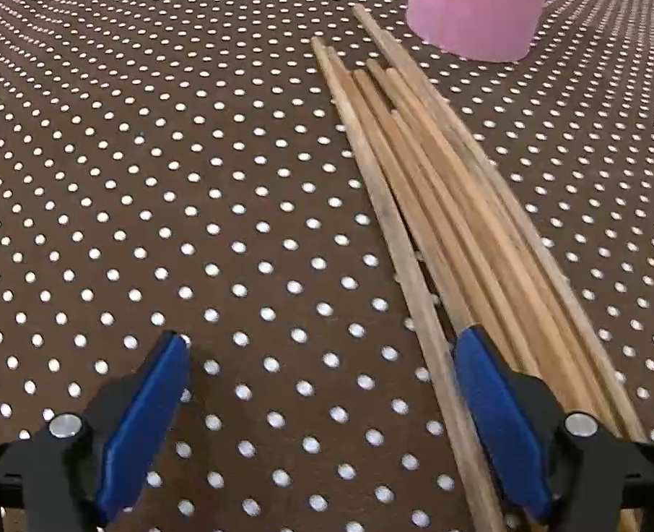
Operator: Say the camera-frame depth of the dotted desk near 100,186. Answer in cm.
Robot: about 16 cm
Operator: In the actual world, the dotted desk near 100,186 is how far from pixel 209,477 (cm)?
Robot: about 11 cm
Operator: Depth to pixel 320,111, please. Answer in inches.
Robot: about 7 in
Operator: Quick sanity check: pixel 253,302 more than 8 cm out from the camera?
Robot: yes
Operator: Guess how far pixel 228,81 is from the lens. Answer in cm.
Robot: about 19 cm
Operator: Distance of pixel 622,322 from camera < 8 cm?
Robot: no
